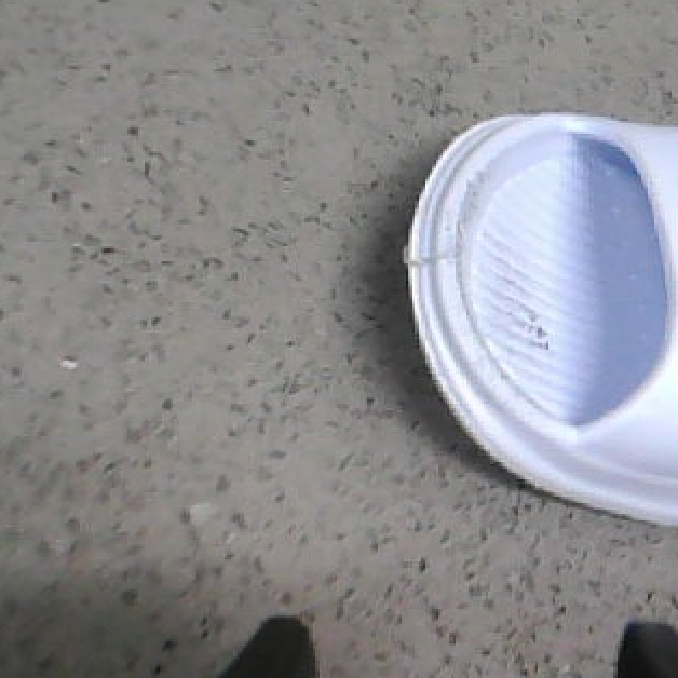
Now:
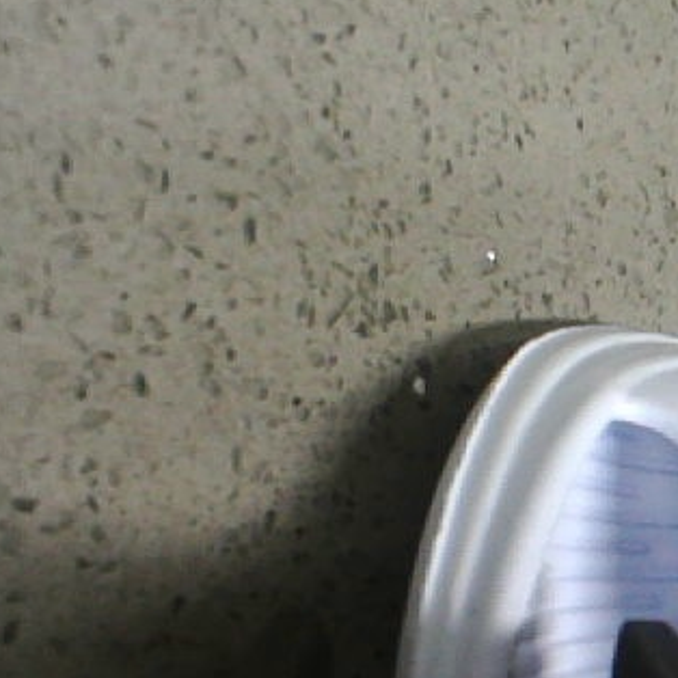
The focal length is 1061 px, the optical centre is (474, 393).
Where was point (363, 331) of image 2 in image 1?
[433, 112]
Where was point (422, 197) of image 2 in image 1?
[472, 57]
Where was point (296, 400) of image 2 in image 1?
[392, 134]
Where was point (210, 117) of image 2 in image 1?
[346, 4]
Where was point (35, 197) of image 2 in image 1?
[261, 23]
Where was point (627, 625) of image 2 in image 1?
on the gripper
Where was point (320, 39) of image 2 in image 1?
out of view
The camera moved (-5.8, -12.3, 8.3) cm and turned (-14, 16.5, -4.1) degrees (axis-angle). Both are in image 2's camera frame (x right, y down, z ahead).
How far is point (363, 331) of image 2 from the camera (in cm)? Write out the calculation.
Same point in image 1: (433, 112)
Lens distortion: small
Without the rotation = (433, 112) rotated by (14, -16.5, 4.1) degrees = (126, -233)
Parallax in y = -233 - 331 = -564 px
Pixels from centre = -233 - 393 = -626 px
Depth = (focal length * move down - pixels from centre * move ahead) / parallax = (1061 * (-12.3) - (-626) * 8.3) / (-564) = (-13050.3 - (-5195.8)) / (-564) = -7854.5 / (-564) = 13.9 cm
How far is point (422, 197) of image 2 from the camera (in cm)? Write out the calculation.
Same point in image 1: (472, 57)
Lens distortion: small
Without the rotation = (472, 57) rotated by (14, -16.5, 4.1) degrees = (176, -295)
Parallax in y = -295 - 197 = -492 px
Pixels from centre = -295 - 393 = -688 px
Depth = (focal length * move down - pixels from centre * move ahead) / parallax = (1061 * (-12.3) - (-688) * 8.3) / (-492) = (-13050.3 - (-5710.4)) / (-492) = -7339.9 / (-492) = 14.9 cm
